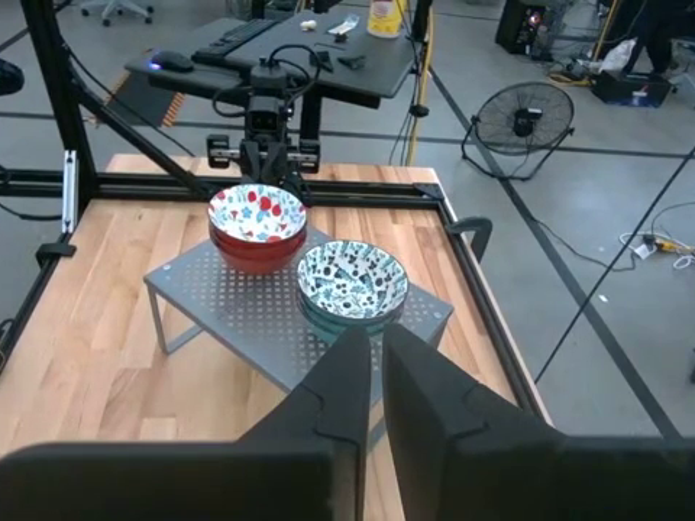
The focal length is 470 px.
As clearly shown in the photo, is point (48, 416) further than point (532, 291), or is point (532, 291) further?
point (532, 291)

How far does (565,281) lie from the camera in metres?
2.223

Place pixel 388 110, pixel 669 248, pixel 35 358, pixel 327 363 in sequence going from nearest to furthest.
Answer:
1. pixel 327 363
2. pixel 35 358
3. pixel 669 248
4. pixel 388 110

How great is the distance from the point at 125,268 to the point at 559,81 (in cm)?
457.7

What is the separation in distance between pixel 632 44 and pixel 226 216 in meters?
4.855

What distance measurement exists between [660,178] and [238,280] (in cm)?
345.8

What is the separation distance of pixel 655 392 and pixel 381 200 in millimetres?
1465

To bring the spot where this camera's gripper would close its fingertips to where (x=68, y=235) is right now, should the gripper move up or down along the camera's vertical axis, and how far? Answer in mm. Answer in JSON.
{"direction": "up", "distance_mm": 64}

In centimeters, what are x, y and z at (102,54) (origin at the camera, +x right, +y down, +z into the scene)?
(-182.0, -152.9, 340.8)

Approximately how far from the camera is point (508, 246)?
7.761ft

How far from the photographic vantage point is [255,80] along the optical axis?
732 mm

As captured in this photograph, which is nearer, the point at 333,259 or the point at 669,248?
the point at 333,259

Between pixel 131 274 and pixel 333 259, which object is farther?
pixel 131 274

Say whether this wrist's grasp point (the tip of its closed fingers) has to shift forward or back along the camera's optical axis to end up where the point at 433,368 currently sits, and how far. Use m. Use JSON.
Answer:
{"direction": "back", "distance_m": 0.028}

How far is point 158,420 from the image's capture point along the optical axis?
58.4 cm

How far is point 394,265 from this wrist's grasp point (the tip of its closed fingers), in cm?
41.7

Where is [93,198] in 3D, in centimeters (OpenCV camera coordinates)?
(-49.8, -12.0, 90.1)

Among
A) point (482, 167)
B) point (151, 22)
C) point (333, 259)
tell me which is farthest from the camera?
point (151, 22)

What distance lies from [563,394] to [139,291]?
155.3 centimetres

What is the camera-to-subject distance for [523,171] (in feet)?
9.801

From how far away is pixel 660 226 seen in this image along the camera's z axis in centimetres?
268.6

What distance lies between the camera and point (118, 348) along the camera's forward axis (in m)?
0.657

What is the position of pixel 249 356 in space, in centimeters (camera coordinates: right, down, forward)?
(-10.6, 10.4, 50.4)

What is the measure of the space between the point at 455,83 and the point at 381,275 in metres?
3.900

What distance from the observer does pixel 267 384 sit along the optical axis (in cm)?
64.6

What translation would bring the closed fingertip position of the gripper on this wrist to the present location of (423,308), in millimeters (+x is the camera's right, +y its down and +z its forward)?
(87, 42, 481)

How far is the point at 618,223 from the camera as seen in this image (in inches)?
104.89
